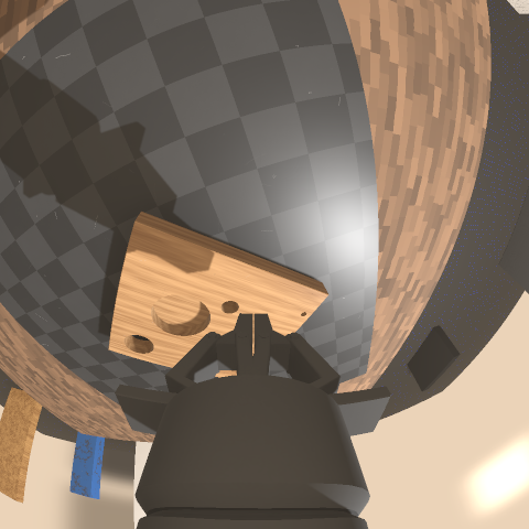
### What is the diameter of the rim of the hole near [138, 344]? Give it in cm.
3.0 centimeters

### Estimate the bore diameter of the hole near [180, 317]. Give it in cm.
5.0 centimeters

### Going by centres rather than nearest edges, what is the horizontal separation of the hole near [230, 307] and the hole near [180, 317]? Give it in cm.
4.2 centimeters

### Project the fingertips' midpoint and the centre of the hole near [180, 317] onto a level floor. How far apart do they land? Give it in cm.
6.2 centimeters

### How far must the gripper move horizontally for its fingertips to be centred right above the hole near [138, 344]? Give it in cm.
12.3 centimeters

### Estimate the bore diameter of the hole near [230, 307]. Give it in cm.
1.4 centimeters

